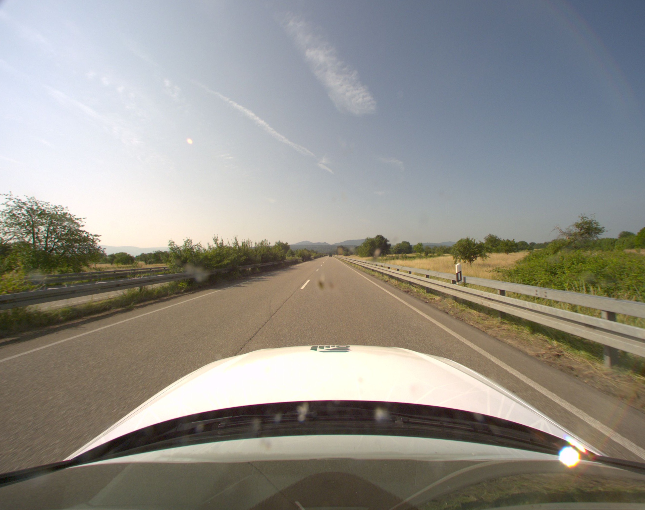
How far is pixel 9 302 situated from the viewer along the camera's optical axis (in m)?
5.09

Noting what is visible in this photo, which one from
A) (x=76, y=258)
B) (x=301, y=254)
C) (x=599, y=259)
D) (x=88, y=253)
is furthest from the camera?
(x=301, y=254)

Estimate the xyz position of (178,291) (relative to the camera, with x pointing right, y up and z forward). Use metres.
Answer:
(-6.52, -1.63, 10.57)

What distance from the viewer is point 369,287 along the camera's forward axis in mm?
11118

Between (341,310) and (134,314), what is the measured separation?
550 cm

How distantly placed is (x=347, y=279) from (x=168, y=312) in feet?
32.8

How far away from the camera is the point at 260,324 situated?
5405 mm

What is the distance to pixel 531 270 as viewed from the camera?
14660 mm

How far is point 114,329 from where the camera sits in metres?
5.14

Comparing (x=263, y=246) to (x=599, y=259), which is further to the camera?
(x=263, y=246)

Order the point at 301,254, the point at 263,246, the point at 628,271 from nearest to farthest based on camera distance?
the point at 628,271, the point at 263,246, the point at 301,254

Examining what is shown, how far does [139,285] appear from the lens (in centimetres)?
858

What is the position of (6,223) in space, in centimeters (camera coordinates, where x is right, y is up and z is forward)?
(-3747, 352, 2825)

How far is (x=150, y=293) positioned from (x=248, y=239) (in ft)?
41.8

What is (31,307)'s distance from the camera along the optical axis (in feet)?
18.4

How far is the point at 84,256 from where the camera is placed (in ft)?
114

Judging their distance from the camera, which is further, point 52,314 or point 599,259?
point 599,259

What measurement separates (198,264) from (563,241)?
3555cm

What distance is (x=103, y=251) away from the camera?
34.0m

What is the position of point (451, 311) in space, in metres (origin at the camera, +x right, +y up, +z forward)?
(3.48, -1.60, 6.78)

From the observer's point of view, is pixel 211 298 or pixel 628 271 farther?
pixel 628 271

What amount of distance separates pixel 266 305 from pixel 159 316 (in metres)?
2.66

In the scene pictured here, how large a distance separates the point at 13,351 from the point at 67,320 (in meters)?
2.55
